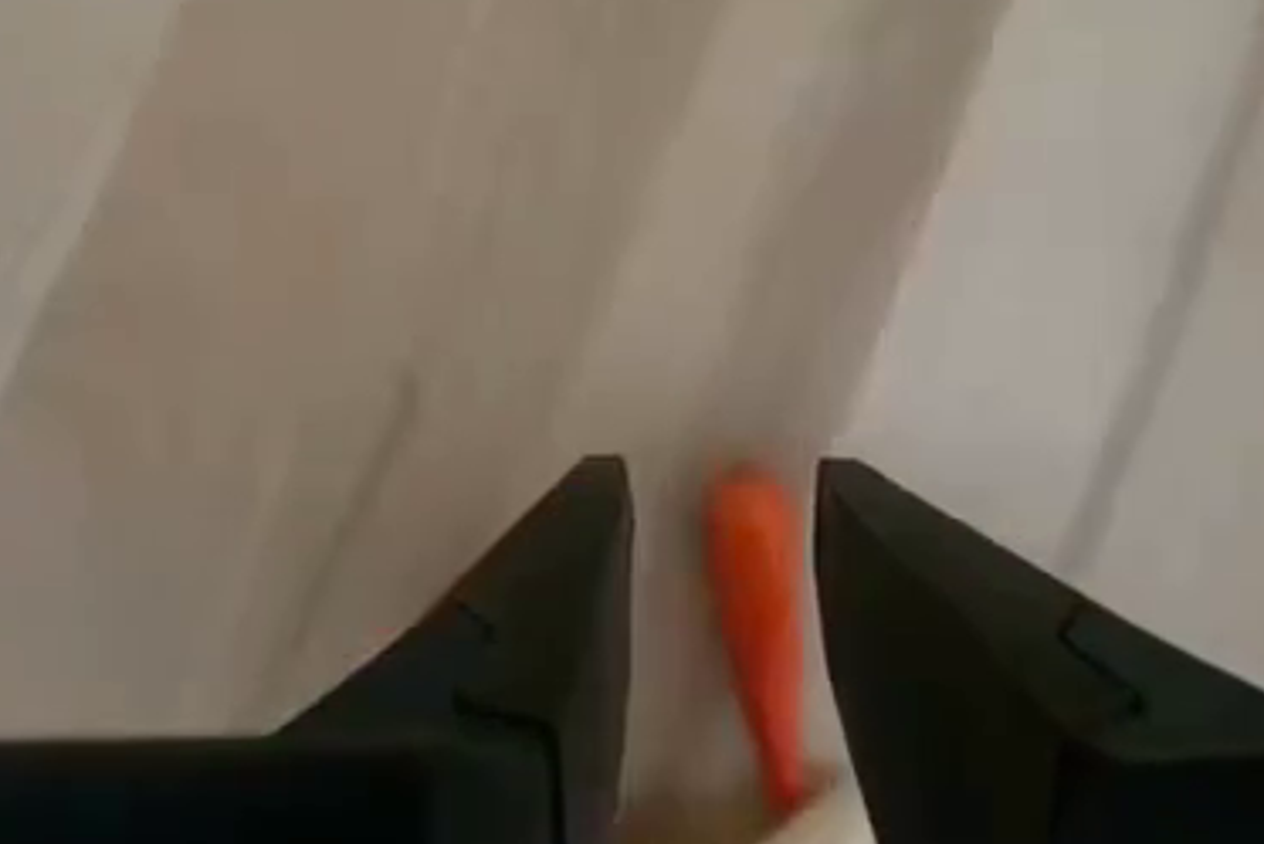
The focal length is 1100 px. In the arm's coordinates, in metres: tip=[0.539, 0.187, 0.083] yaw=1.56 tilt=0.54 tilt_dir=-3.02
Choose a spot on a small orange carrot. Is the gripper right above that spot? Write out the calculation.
Small orange carrot: at (757, 618)
Going straight down, the gripper lands at: (719, 508)
Error right in the image ≈ 0.006 m
Error up in the image ≈ -0.018 m
Image right, in the arm's axes = (cos(yaw), sin(yaw)) = (cos(1.56), sin(1.56)) = (0.011, 1.000)
Image up, in the arm's axes = (-sin(yaw), cos(yaw)) = (-1.000, 0.011)
Move = error right × image right + error up × image up = 0.006 × (0.011, 1.000) + (-0.018) × (-1.000, 0.011) = (0.018, 0.006) m
Target = tip + move = (0.539, 0.187) + (0.018, 0.006) = (0.557, 0.193) m
Length of the move = √(0.018² + 0.006²) = 0.019 m
Lined up (within 0.02 m)? 0.019 < 0.02, so yes
